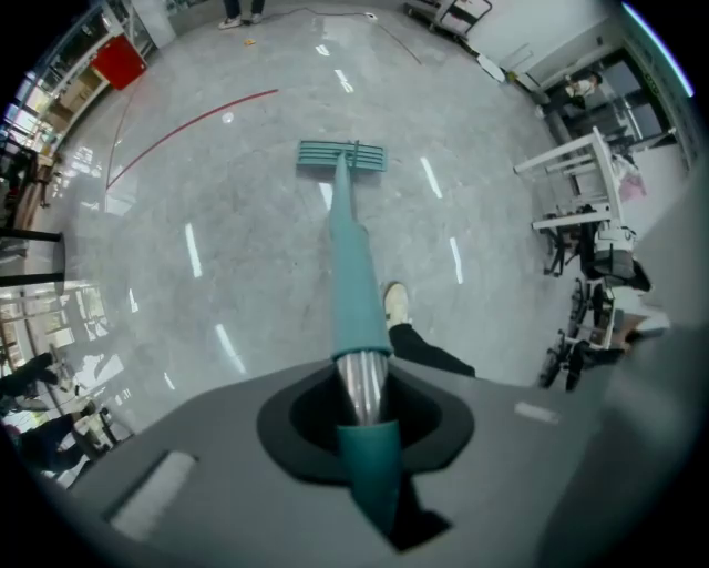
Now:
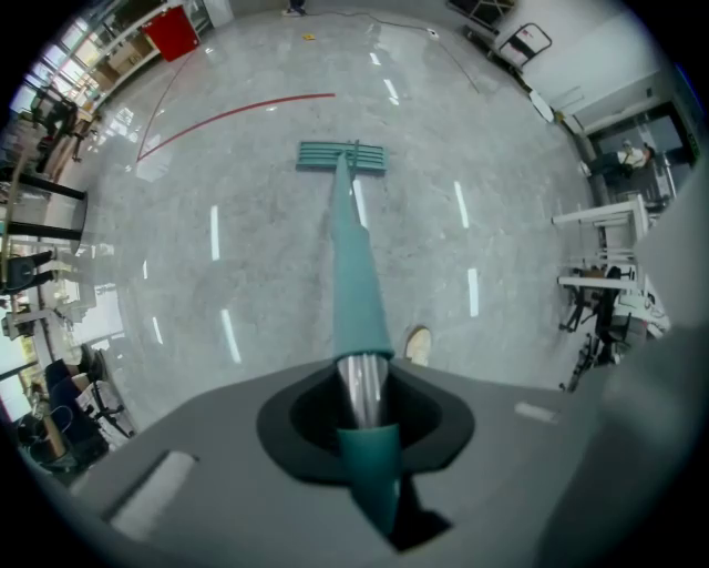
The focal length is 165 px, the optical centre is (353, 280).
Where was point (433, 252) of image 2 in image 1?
[391, 211]
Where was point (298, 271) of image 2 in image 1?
[265, 249]
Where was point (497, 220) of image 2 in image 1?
[453, 174]
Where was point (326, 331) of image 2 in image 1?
[302, 302]
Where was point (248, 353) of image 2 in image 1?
[234, 339]
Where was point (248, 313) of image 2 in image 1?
[227, 299]
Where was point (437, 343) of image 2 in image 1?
[414, 297]
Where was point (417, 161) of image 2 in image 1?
[361, 132]
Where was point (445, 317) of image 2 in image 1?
[418, 271]
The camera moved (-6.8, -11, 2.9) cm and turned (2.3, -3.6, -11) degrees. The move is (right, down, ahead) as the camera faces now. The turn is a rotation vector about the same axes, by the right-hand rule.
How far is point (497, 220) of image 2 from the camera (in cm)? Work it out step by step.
In image 1: (453, 174)
Lens distortion: too large to triangulate
Depth by eye: about 65.6 cm
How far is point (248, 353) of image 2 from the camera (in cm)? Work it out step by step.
In image 1: (234, 339)
Lens distortion: too large to triangulate
Depth by eye: about 52.8 cm
